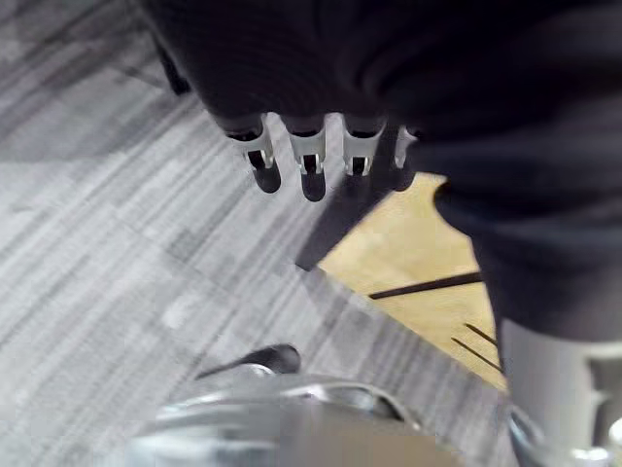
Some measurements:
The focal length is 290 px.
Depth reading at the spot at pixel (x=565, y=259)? It's 60 millimetres away.
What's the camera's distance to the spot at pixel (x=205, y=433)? 199 millimetres or so.
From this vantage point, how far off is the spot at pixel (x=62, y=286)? Around 654 millimetres.
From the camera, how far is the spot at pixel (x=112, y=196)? Roughly 746 millimetres from the viewpoint.
